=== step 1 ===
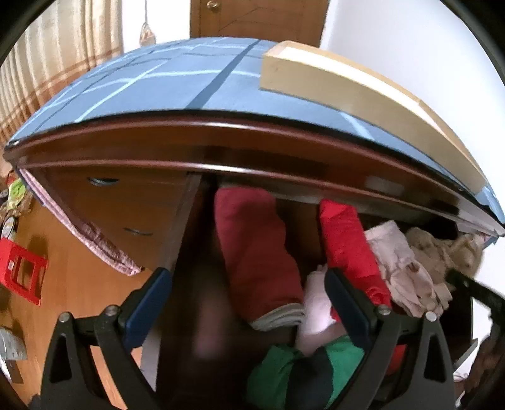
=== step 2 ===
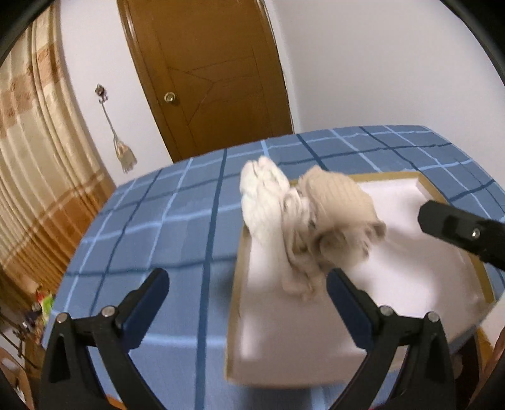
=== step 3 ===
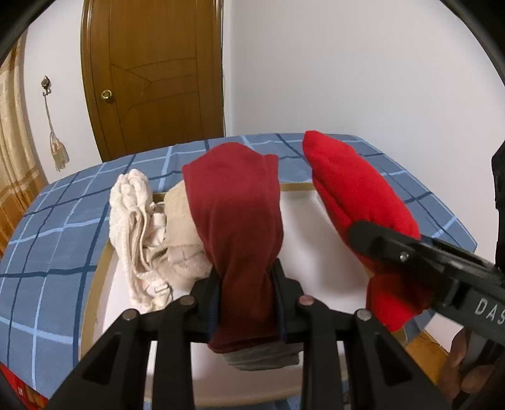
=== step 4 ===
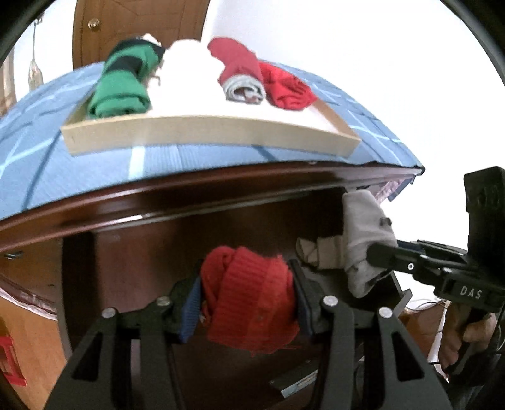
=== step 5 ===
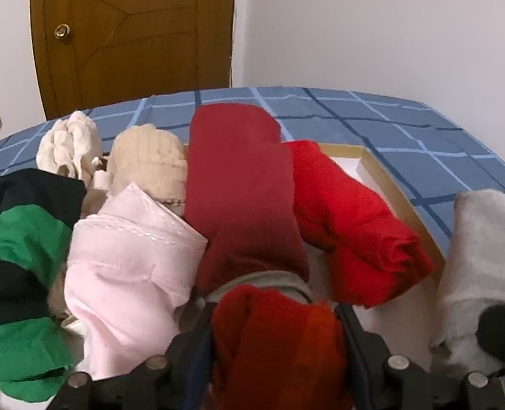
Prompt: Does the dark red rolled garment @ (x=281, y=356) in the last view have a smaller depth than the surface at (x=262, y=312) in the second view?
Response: Yes.

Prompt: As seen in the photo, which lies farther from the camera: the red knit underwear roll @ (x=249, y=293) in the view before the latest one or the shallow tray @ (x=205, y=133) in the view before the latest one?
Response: The shallow tray.

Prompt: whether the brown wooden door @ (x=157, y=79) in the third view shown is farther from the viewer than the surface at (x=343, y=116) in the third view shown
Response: Yes.

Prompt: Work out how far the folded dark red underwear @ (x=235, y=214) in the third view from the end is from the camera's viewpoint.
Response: Approximately 104 mm.

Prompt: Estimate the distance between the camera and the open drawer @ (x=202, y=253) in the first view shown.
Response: Approximately 210 mm.

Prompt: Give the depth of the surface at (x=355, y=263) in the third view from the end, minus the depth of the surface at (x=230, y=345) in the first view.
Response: 49 mm.

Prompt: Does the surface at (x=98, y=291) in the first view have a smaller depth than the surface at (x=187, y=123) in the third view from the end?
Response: Yes.

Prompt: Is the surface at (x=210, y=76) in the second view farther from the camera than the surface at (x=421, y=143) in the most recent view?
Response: Yes.

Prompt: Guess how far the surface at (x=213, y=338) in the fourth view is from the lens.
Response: Approximately 90 mm.

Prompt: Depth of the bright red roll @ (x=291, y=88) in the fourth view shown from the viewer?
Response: Approximately 248 mm.

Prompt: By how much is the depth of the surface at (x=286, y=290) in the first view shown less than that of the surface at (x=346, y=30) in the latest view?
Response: 575 mm.

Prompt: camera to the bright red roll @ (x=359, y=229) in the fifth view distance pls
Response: Approximately 151 mm.

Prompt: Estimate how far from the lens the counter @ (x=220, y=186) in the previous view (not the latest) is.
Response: Approximately 172 mm.

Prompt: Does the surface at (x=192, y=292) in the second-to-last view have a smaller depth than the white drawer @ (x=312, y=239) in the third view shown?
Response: Yes.

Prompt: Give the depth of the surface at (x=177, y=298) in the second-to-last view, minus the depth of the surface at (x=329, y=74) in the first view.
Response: -24 mm.

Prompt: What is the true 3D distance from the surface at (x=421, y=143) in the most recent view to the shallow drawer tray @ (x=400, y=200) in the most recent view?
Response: Approximately 231 mm.

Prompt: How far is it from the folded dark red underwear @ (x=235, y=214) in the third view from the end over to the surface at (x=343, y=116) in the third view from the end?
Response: Approximately 767 mm.

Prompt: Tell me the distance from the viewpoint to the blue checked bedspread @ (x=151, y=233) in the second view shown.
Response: Approximately 321 mm.

